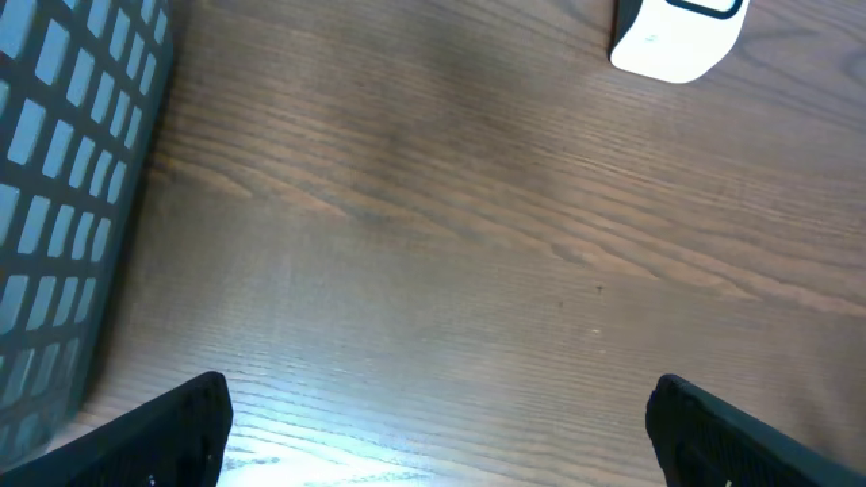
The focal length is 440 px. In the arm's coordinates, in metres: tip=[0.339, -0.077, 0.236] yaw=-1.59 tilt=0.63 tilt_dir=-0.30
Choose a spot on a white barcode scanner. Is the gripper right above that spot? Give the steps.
White barcode scanner: pixel (674, 35)
Spot straight below the gripper: (369, 335)
Offset right in the image ≈ 0.236 m
Offset up in the image ≈ 0.244 m
Image right, in the arm's axes = (cos(yaw), sin(yaw)) = (cos(-1.59), sin(-1.59)) = (-0.019, -1.000)
Image up, in the arm's axes = (-sin(yaw), cos(yaw)) = (1.000, -0.019)
Move = offset right × image right + offset up × image up = 0.236 × (-0.019, -1.000) + 0.244 × (1.000, -0.019) = (0.240, -0.241) m
Target = tip + move = (0.339, -0.077) + (0.240, -0.241) = (0.579, -0.318) m
Length of the move = √(0.240² + (-0.241)²) = 0.340 m
Lined up (within 0.02 m)? 0.340 ≥ 0.02, so no
